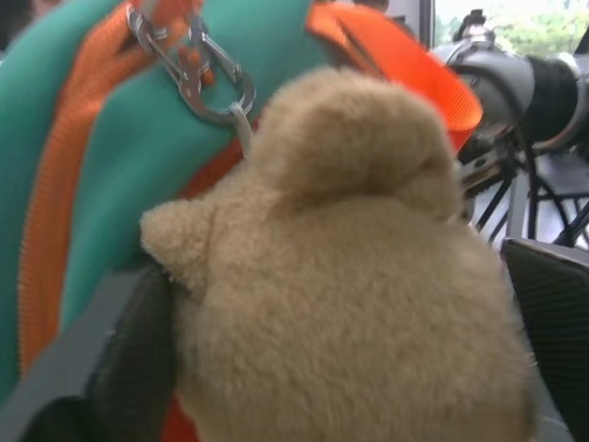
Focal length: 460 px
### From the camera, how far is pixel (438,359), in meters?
0.07 meters

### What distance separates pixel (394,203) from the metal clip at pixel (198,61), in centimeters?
5 centimeters

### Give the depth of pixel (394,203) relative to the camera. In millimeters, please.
82 millimeters

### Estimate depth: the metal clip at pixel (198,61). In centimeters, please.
10 centimeters

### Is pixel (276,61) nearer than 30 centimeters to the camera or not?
yep

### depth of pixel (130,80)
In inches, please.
4 inches

